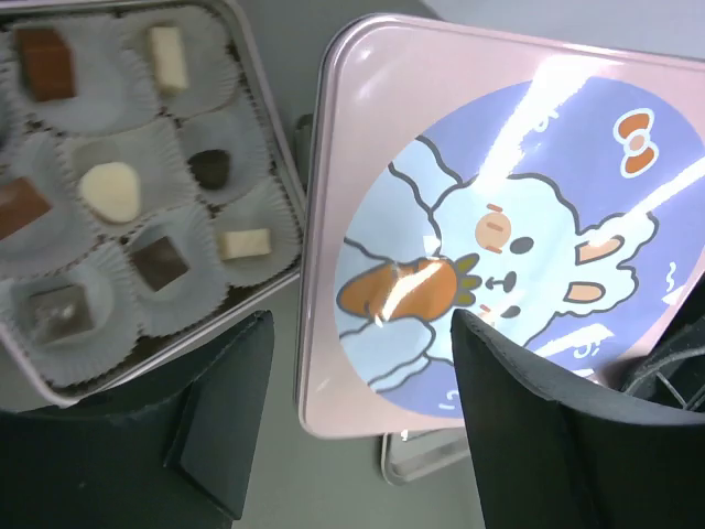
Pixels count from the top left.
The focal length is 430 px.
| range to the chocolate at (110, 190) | 0.25 m. |
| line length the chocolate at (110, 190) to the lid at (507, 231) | 0.22 m. |
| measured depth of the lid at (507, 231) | 0.16 m. |
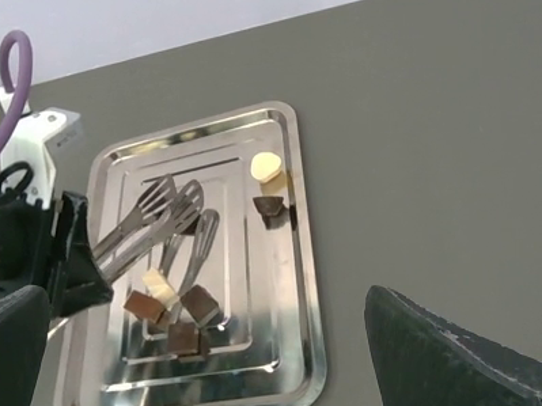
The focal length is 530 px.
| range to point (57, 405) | 0.47 m. |
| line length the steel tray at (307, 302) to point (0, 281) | 0.25 m. |
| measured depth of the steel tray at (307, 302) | 0.47 m. |
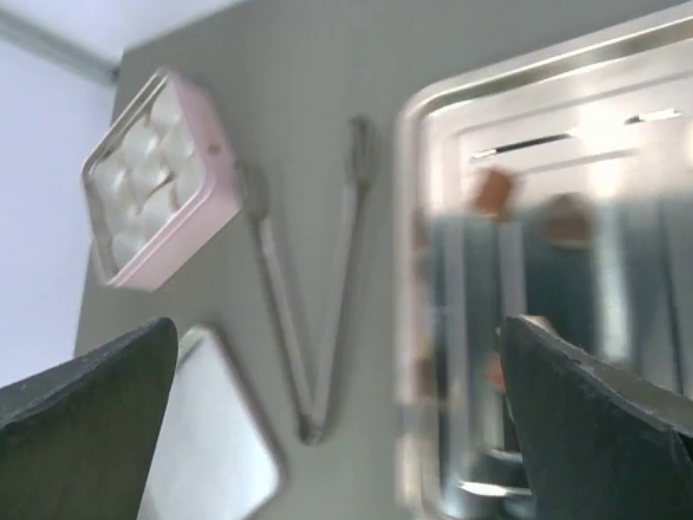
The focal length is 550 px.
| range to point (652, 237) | 0.34 m. |
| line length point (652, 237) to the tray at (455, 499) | 0.22 m. |
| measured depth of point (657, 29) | 0.35 m. |
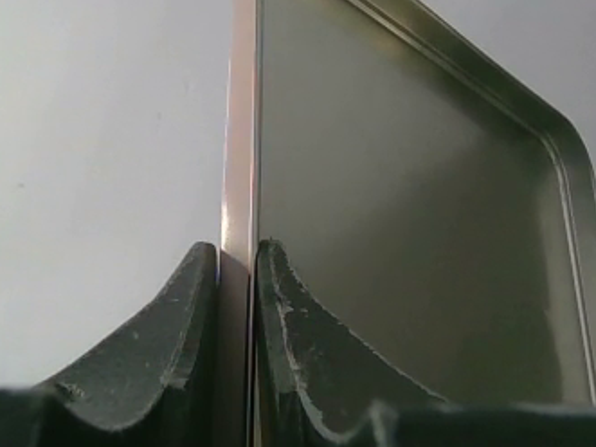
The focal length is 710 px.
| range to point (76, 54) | 0.77 m. |
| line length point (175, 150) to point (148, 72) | 0.09 m. |
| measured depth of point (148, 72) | 0.76 m. |
